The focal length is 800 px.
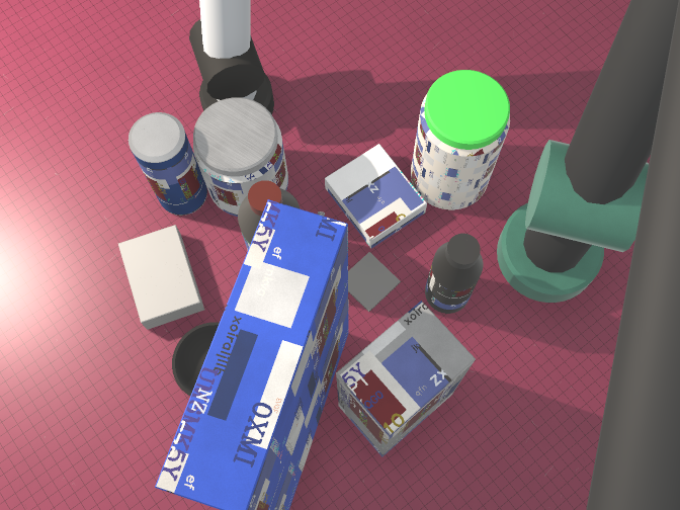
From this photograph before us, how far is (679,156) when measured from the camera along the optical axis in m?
0.391

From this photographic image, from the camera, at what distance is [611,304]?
833mm

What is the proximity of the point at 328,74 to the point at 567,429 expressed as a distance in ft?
1.553

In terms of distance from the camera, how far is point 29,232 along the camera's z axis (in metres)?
0.869

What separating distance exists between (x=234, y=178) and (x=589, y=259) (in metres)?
0.368

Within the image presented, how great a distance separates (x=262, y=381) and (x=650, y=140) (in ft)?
1.134

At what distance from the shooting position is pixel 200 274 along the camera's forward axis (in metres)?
0.850

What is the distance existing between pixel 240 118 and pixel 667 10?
0.412 m

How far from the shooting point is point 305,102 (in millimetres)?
920

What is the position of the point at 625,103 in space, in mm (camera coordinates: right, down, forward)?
(209, -111, 580)

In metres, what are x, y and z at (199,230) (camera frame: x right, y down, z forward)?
(-0.150, -0.027, 0.867)

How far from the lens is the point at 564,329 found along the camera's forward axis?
0.825 meters

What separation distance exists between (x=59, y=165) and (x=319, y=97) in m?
0.299

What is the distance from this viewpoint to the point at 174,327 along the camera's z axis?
83.1 cm

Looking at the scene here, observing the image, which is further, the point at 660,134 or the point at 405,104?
the point at 405,104

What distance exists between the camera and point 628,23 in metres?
0.548

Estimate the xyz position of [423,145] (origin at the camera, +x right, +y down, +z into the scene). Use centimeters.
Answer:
(8.1, -10.7, 77.8)

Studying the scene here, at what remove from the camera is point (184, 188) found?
81.6cm

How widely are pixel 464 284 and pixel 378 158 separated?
192 millimetres
